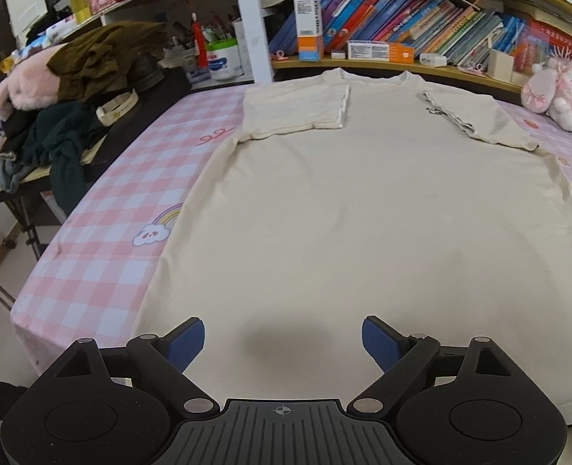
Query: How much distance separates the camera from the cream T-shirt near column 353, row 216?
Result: 244 millimeters
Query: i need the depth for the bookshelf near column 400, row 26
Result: 485 millimeters
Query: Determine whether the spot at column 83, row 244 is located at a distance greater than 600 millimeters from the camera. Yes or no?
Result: No
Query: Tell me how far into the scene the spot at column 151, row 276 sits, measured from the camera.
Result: 225 millimeters
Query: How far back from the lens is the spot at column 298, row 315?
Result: 187 millimeters
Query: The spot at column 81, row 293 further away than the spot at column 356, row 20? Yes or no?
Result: No
